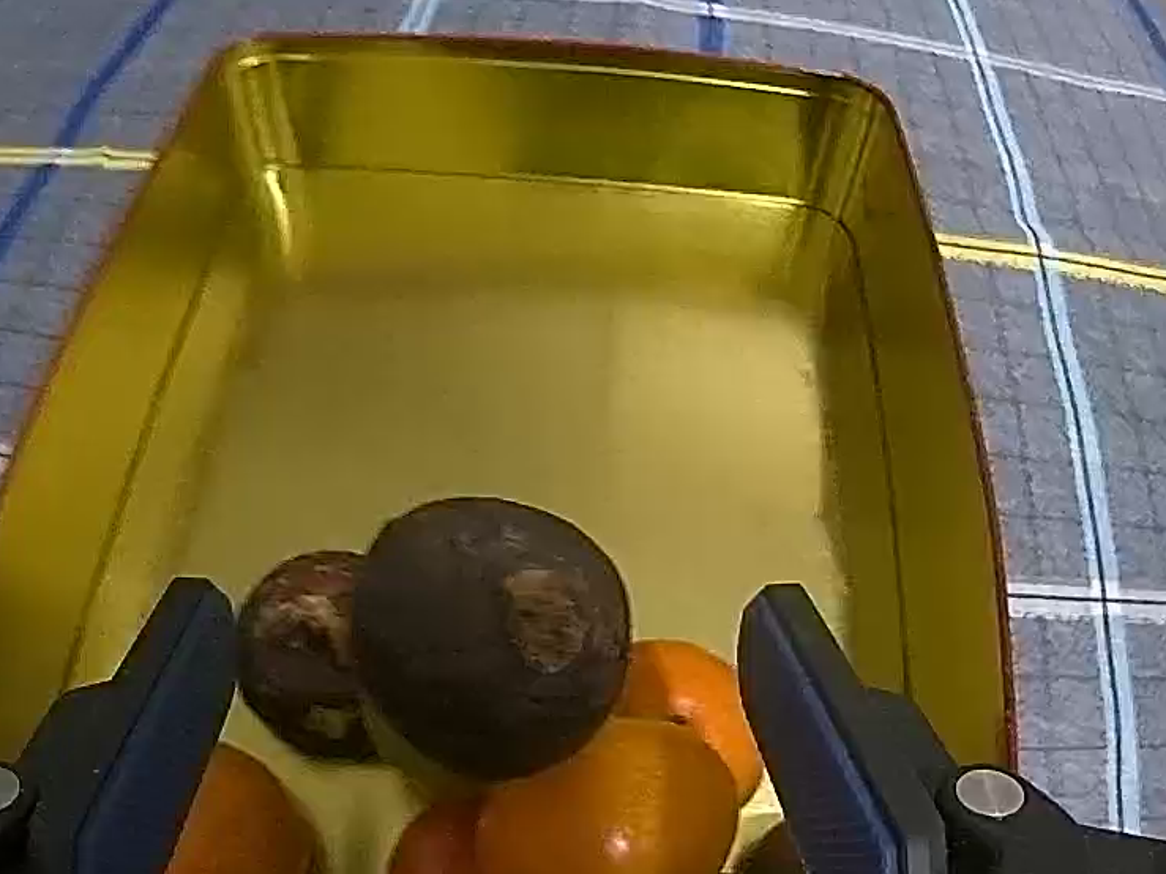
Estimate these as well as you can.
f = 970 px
> If the items were numbered upward starting from the bottom of the picture, which of the dark brown round fruit at (491, 616) or the orange-red fruit at (597, 851) gets the larger number?
The dark brown round fruit
> With y growing downward, would a filter keeping objects whose y is smaller than the y of the orange-red fruit at (597, 851) keep the dark brown round fruit at (491, 616)?
Yes
